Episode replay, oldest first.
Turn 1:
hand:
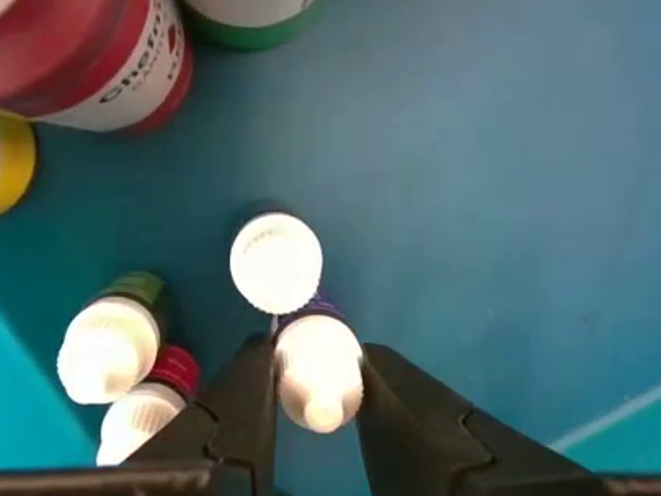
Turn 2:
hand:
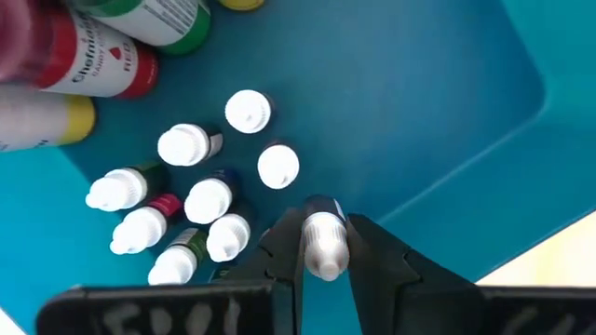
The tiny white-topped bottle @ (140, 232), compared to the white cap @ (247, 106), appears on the left side in the image.
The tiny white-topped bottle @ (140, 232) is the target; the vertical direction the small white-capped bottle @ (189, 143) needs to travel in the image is down.
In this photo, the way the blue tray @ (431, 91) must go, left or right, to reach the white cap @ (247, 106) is left.
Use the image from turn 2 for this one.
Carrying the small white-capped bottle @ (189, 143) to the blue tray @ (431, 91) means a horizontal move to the right in the frame.
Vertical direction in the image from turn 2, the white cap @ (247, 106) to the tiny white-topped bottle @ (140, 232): down.
